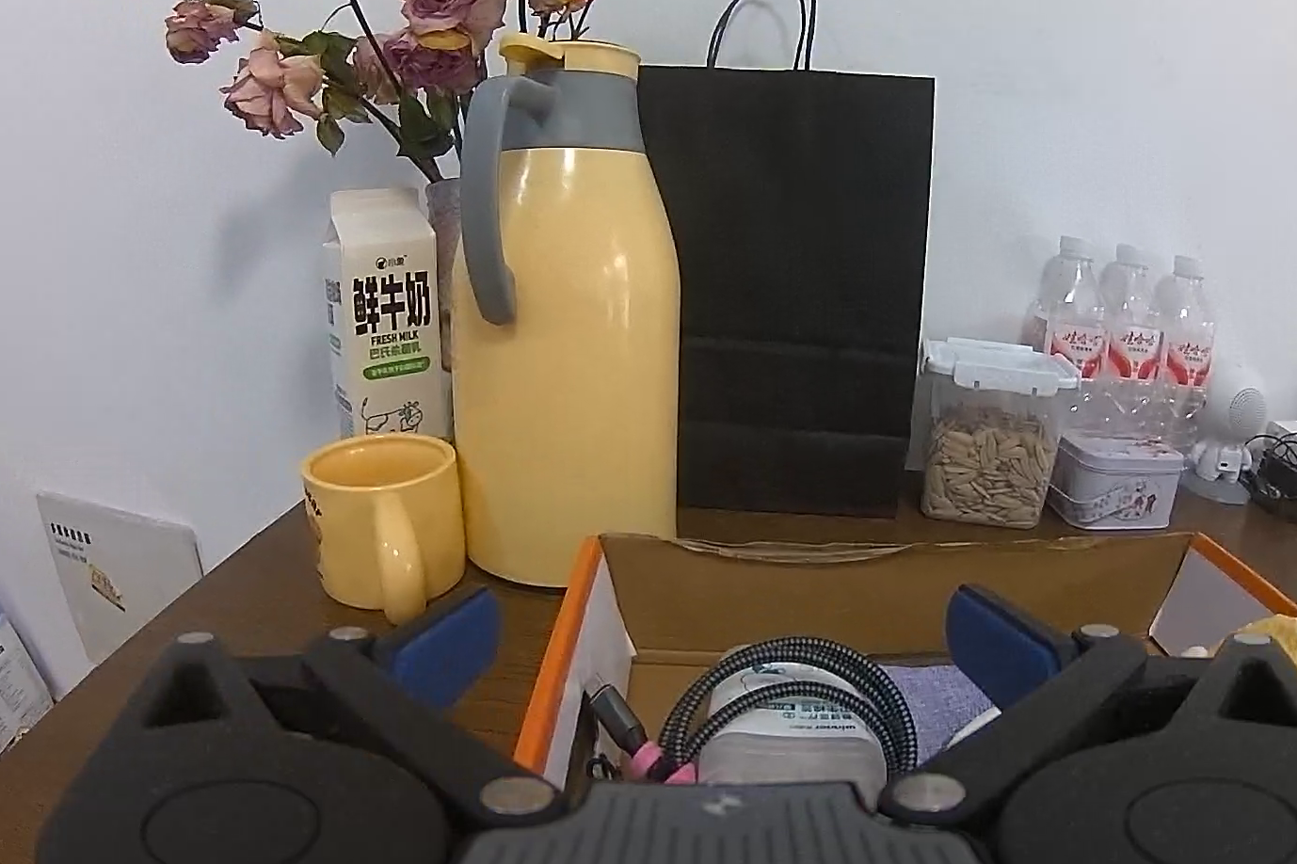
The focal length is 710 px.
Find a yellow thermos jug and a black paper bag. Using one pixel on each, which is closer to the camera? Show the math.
Yellow thermos jug: at (565, 274), depth ≈ 35.6 cm
Black paper bag: at (794, 181), depth ≈ 47.9 cm
Comparison: 35.6 < 47.9
Closer to the camera: yellow thermos jug
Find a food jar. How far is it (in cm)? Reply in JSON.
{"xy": [999, 406], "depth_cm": 48.8}
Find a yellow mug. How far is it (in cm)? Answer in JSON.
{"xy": [381, 495], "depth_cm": 33.4}
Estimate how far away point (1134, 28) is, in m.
0.52
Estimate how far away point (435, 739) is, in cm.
6.7
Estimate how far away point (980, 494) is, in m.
0.51
